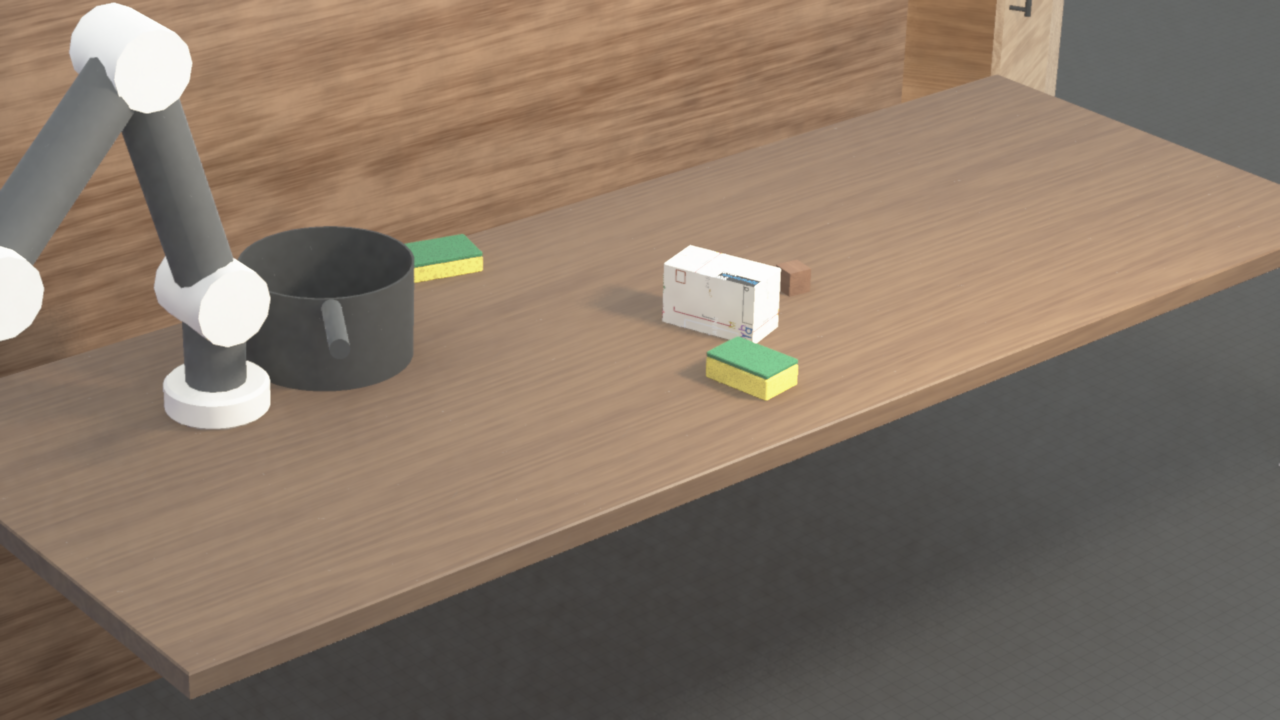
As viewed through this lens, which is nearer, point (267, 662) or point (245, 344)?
point (267, 662)

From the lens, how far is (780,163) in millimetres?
3746

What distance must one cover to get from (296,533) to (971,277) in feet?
3.286

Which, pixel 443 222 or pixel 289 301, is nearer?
pixel 289 301

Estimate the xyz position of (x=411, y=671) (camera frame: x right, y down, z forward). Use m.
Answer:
(-0.306, 0.417, 3.737)

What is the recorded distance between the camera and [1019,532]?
4.109 m

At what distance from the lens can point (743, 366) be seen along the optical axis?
10.254 feet

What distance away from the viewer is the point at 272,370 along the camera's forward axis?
312.4 centimetres

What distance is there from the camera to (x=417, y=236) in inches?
146.61

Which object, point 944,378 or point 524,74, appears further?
point 524,74

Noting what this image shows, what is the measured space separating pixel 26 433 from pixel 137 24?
490mm

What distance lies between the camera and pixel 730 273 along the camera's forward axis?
10.640 ft

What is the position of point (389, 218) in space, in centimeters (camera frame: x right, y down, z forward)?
(-33.0, -18.6, 368.1)

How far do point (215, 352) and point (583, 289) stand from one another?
53.8cm

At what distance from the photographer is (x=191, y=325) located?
9.796 feet

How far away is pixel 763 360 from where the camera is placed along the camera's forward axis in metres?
3.140

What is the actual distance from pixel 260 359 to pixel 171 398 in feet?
0.448
